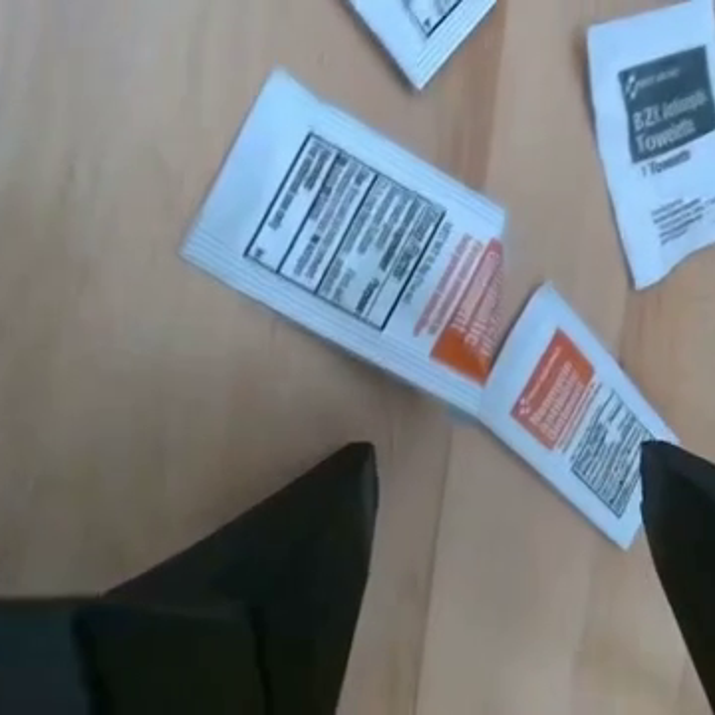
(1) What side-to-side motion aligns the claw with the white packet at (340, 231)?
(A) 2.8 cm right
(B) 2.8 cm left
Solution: B
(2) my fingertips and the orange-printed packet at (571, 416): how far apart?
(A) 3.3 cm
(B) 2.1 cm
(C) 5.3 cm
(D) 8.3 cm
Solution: A
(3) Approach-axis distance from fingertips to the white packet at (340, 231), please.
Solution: 0.7 cm
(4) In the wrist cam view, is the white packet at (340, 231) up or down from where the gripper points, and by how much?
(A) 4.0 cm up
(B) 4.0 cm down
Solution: A
